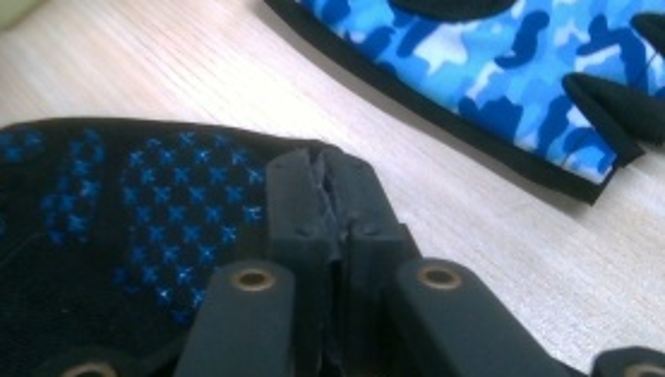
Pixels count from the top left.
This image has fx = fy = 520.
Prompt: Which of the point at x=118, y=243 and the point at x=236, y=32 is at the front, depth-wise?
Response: The point at x=118, y=243

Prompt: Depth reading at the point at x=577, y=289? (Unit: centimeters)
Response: 11.8 centimetres

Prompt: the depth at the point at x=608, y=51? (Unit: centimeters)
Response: 12.9 centimetres

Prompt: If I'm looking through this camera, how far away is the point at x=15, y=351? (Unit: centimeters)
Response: 10.0 centimetres

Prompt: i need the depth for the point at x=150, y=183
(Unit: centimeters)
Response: 12.2 centimetres

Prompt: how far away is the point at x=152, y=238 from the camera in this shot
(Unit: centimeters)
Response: 11.6 centimetres

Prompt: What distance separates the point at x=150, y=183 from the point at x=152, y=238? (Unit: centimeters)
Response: 1.5 centimetres

